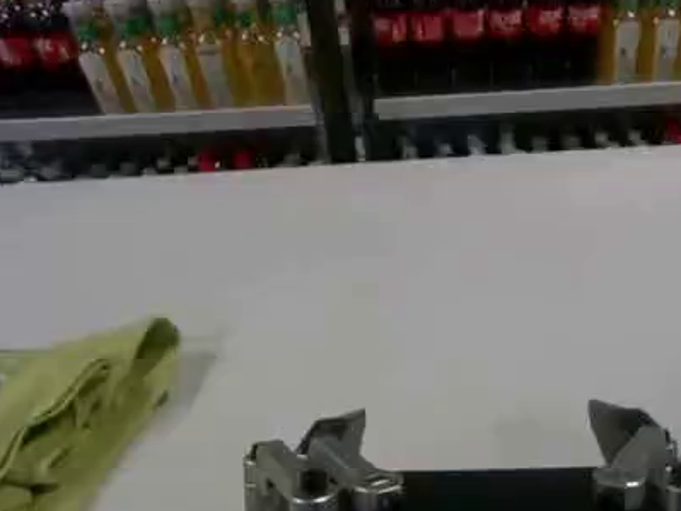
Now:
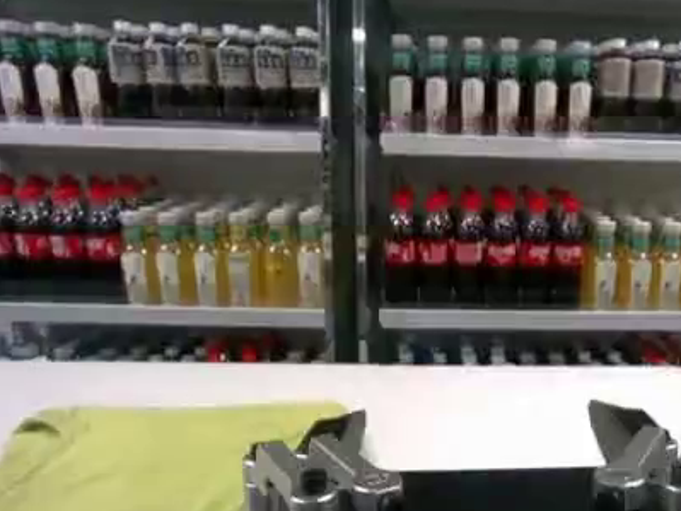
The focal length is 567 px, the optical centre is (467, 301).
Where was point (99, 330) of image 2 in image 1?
[82, 145]
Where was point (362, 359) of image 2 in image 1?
[361, 157]
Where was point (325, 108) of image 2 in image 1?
out of view
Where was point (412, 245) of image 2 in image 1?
[402, 19]
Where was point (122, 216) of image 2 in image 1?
[65, 8]
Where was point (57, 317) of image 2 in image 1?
[30, 134]
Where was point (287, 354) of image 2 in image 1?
[284, 156]
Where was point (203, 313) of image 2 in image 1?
[183, 119]
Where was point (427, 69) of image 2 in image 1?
out of view
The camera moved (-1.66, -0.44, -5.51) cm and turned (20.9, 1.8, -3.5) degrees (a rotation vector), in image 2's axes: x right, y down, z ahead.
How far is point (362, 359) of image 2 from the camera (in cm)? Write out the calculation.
In image 1: (361, 157)
Lens distortion: small
Without the rotation = (361, 157) rotated by (-20.9, -1.8, 3.5) degrees = (348, 360)
Shift in x = 348 - 362 = -14 px
Pixels from centre = 348 - 467 = -119 px
Depth = (focal length * move right - pixels from centre * move ahead) / shift = (567 * (-1.66) - (-119) * (-5.51)) / (-14) = (-941.22 - 655.69) / (-14) = -1596.91 / (-14) = 114.1 cm
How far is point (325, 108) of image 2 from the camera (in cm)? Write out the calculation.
In image 1: out of view, so can't triangulate
Depth by eye: about 102.0 cm
